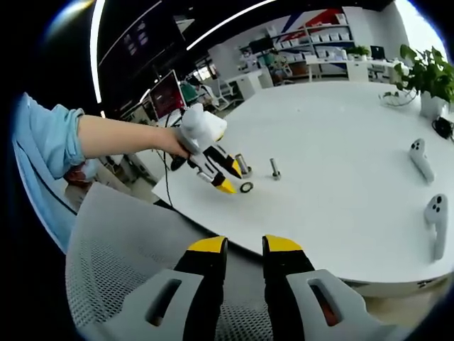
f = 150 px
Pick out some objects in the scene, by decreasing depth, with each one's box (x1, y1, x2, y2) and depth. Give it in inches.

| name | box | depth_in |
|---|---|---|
| white desk | [224, 70, 262, 101] | 128.3 |
| black computer monitor | [249, 37, 274, 53] | 113.5 |
| black computer monitor | [150, 70, 186, 121] | 30.0 |
| white desk | [157, 110, 182, 127] | 28.7 |
| metal bolt | [235, 153, 252, 178] | 16.0 |
| black metal ring | [240, 182, 254, 193] | 15.1 |
| metal bolt | [270, 158, 281, 180] | 13.8 |

